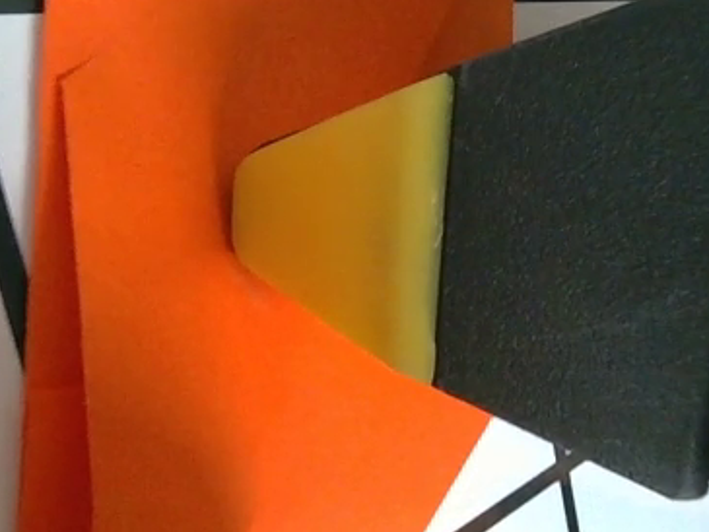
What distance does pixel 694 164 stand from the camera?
7.7 centimetres

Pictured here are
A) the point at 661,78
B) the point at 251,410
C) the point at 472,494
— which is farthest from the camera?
the point at 472,494

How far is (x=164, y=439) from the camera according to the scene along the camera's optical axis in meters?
0.104

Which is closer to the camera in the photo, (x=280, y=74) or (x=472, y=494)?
(x=280, y=74)

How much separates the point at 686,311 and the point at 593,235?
0.48 inches

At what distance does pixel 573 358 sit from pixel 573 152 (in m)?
0.022

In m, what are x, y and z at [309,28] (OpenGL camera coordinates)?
(-0.007, 0.038, -0.125)

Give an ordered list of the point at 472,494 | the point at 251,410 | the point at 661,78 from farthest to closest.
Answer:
the point at 472,494
the point at 251,410
the point at 661,78

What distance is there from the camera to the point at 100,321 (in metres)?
0.100

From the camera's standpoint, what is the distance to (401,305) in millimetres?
87

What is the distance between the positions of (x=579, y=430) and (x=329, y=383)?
0.049 m

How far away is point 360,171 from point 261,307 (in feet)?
0.114

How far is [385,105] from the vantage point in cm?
8.6

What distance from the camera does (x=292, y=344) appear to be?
0.394 feet

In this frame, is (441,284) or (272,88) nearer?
(441,284)

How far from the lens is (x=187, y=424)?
0.350ft

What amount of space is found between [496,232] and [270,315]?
0.046 meters

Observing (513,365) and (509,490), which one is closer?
(513,365)

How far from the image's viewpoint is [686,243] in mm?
78

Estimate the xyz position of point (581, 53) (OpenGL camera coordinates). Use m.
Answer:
(0.023, 0.021, -0.078)

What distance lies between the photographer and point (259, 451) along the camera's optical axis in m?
0.115

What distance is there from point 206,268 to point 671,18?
0.220 feet

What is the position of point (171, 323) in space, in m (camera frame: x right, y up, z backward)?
(-0.025, -0.008, -0.107)
